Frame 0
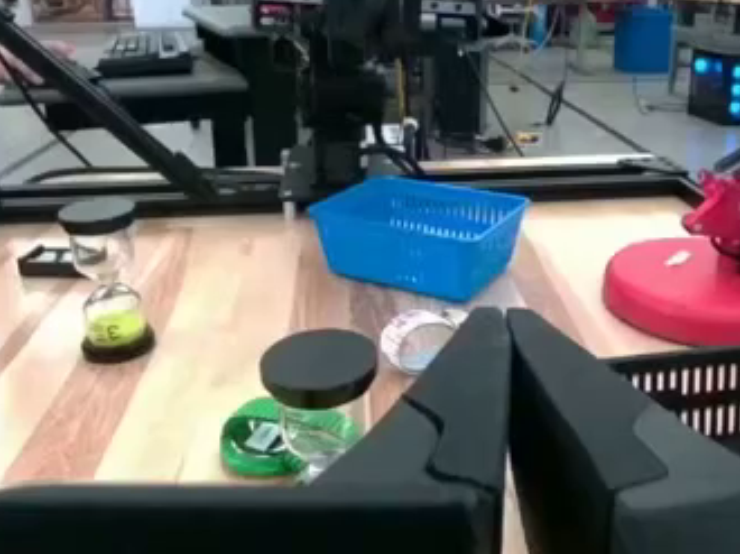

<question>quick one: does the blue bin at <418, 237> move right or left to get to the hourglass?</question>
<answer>left</answer>
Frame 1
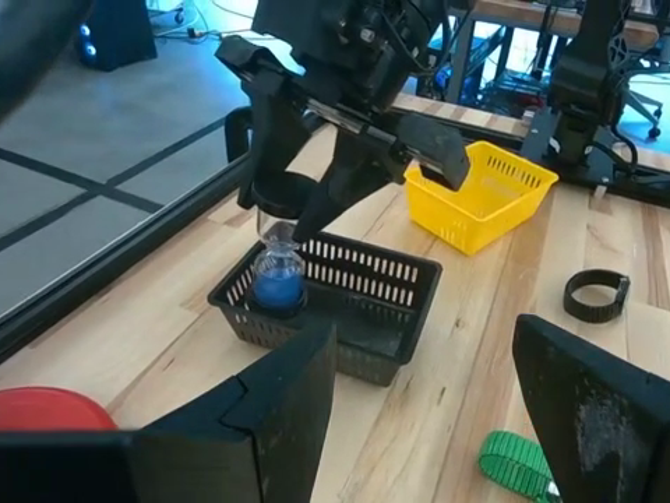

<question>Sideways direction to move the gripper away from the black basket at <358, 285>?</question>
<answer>right</answer>
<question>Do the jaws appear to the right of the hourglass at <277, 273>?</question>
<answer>yep</answer>
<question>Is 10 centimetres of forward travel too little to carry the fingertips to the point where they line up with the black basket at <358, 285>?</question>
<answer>yep</answer>
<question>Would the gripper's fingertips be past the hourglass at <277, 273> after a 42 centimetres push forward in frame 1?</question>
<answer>yep</answer>
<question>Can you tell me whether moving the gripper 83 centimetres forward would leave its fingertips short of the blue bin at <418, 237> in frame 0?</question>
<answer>nope</answer>
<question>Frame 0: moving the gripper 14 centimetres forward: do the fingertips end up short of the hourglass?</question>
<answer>yep</answer>
